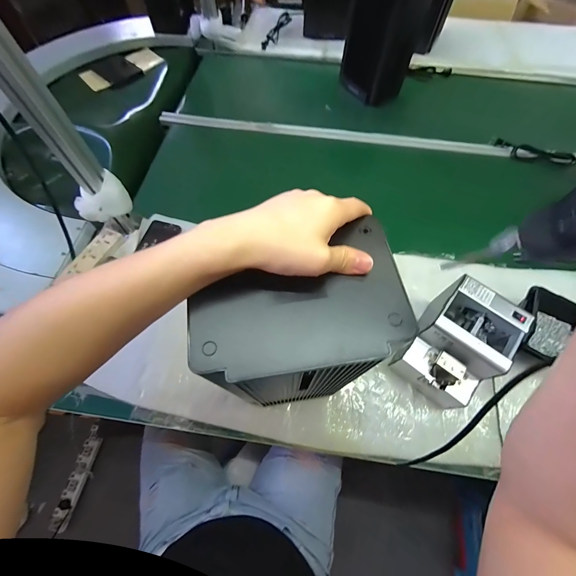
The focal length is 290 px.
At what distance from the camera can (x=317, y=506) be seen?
1.875 ft

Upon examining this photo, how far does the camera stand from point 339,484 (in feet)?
1.996

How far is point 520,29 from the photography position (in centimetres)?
123.5

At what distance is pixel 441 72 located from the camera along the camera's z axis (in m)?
1.076

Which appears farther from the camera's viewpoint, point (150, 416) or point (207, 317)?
point (150, 416)

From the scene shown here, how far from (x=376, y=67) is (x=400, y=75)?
0.102 metres

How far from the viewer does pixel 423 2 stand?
0.783m

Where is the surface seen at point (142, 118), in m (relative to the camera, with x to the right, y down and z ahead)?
(-0.466, -0.545, 0.924)

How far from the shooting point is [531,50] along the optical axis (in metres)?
1.138

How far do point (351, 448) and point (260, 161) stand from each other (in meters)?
0.826

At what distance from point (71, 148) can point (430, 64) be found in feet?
3.982

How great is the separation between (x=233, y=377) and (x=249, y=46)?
1.496 meters

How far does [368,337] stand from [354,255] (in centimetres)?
7.2

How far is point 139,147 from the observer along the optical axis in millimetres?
876

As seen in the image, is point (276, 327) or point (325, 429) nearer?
point (276, 327)

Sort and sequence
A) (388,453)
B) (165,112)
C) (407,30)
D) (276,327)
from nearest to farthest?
(276,327)
(388,453)
(407,30)
(165,112)

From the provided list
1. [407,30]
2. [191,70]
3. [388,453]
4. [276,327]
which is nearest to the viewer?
[276,327]

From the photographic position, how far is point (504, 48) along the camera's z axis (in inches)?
45.64

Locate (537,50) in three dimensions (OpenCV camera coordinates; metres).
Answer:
(0.972, -0.925, 1.123)

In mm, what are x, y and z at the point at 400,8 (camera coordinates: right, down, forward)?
(305, -759, 781)

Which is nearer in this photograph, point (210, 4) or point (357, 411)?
point (357, 411)

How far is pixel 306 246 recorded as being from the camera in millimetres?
224

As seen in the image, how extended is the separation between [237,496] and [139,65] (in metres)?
1.354
